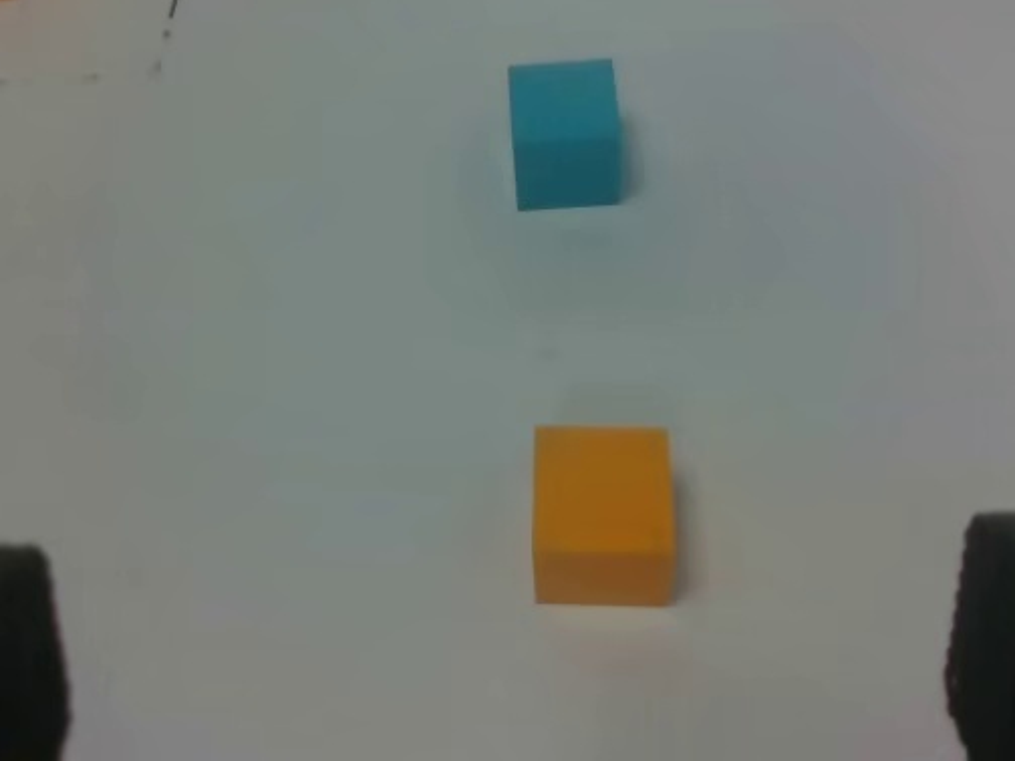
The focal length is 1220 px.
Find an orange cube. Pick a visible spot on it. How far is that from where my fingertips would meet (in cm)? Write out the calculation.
Where the fingertips would meet: at (480, 585), depth ~ 12.0 cm
Orange cube: at (603, 514), depth ~ 34.7 cm
Ahead = object depth - fingertip depth = 34.7 - 12.0 = 22.7 cm
Right of the fingertips ~ 3.9 cm
Down from the fingertips ~ 3.6 cm
Distance = sqrt(ahead**2 + right**2 + down**2) = sqrt(22.7**2 + 3.9**2 + 3.6**2) = 23.3 cm
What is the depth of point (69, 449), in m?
0.41
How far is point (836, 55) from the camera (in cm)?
52.1
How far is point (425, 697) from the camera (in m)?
0.35
